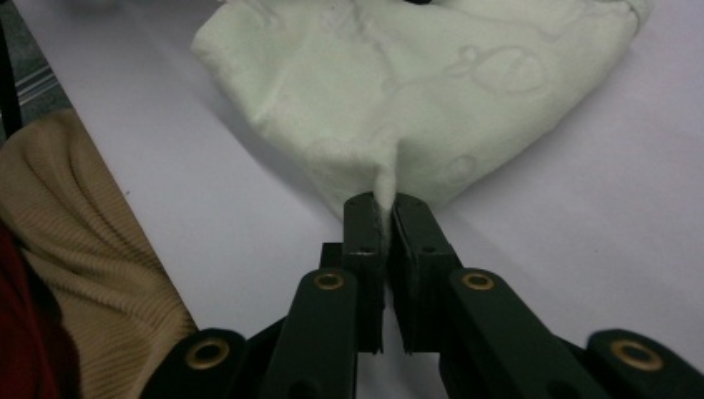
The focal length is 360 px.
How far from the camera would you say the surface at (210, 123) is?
The depth is 14.1 centimeters.

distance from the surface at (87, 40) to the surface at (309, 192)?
13.8 centimeters

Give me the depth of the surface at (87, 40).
It's roughly 16.6 centimeters from the lens.

